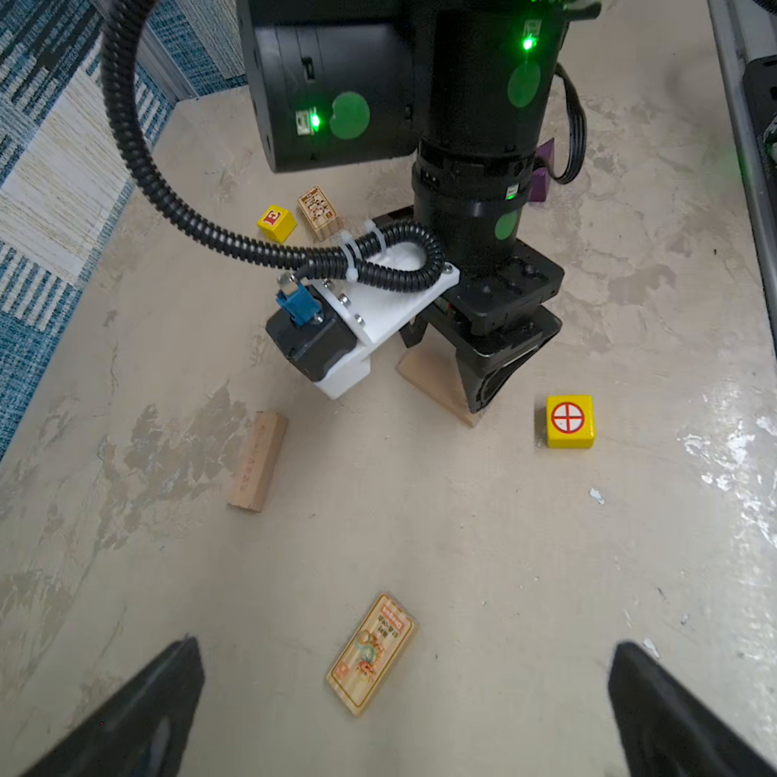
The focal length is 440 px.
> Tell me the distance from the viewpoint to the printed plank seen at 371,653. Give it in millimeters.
Looks like 273 millimeters.
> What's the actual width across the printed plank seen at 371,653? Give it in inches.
Just about 1.2 inches.
